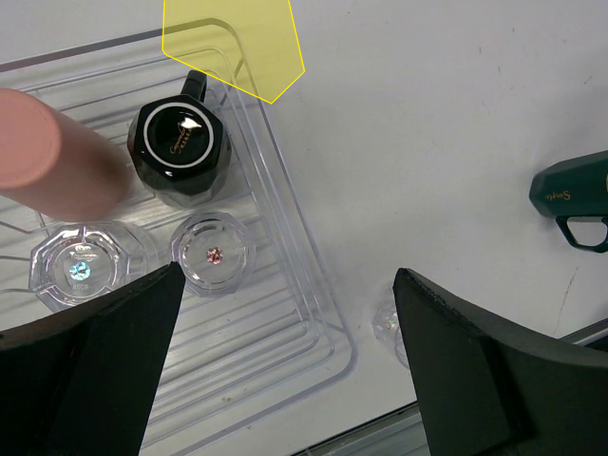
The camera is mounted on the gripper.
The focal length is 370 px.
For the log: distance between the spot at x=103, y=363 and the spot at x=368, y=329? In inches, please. 14.7 in
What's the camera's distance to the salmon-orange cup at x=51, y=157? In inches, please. 8.7 in
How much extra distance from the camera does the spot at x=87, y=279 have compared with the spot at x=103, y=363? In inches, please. 6.7 in
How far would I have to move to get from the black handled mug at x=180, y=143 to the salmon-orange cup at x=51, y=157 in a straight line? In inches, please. 3.1 in
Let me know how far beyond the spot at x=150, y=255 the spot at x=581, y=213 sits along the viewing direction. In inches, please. 2.7 in
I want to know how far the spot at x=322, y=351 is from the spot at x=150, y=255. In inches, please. 8.4 in
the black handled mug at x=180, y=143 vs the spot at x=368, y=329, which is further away The spot at x=368, y=329
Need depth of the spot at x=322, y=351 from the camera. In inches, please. 16.6 in
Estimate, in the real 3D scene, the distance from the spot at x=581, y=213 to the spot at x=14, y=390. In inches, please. 20.7 in
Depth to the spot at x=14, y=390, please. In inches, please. 2.5 in
